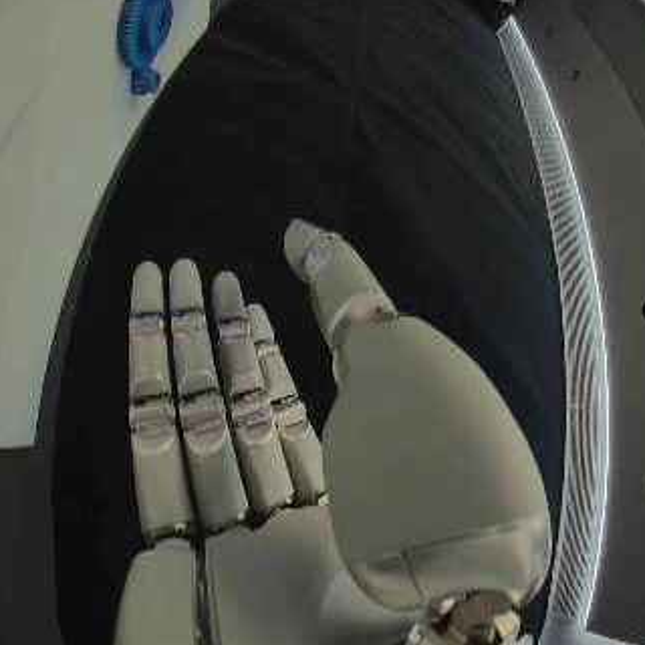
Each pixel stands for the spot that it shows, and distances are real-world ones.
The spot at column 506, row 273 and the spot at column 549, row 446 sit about 0.70 m from each other.
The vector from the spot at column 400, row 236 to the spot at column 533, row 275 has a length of 0.89 m.
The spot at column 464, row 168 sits 0.99 m from the camera.
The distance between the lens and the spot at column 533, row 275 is 1.11 m.
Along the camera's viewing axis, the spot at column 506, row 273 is 0.99 m out.
